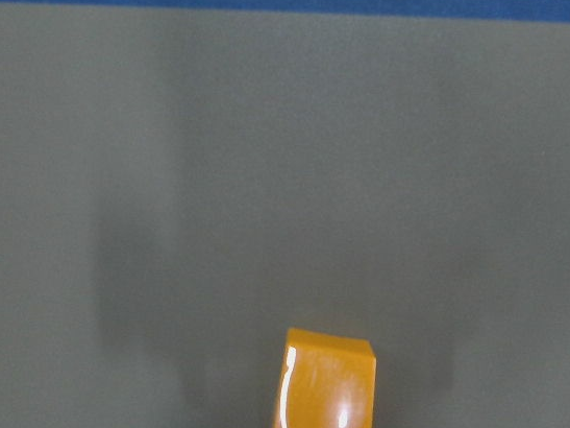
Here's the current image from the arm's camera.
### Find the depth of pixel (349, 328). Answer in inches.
The depth is 7.2 in.

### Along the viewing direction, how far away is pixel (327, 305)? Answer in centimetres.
Close to 18.3 cm.

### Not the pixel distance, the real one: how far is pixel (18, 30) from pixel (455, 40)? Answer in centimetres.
About 16.2 cm, straight-line.

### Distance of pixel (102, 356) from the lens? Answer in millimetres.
186 mm, roughly.

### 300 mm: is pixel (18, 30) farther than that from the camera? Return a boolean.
false

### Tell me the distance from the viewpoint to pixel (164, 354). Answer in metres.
That's 0.185 m.

